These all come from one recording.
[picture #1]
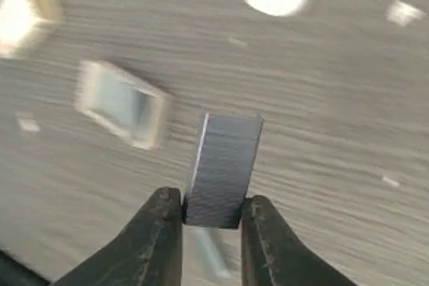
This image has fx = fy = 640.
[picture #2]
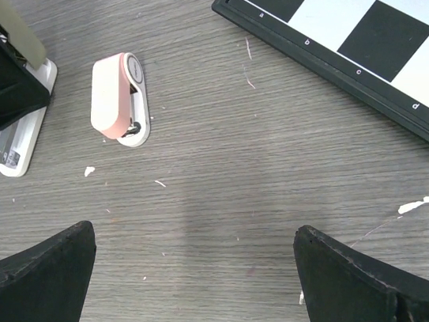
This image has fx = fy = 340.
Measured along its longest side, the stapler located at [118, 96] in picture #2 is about 2.5 inches.
